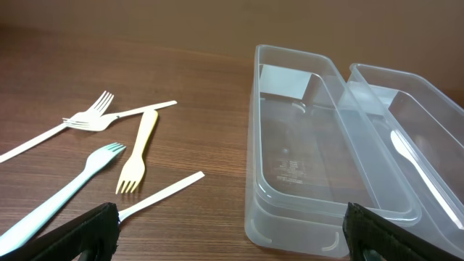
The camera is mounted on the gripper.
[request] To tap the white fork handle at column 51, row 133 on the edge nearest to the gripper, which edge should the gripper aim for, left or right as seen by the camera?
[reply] Right.
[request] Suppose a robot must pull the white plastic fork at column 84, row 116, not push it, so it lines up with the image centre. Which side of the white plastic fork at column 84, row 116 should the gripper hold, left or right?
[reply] Right.
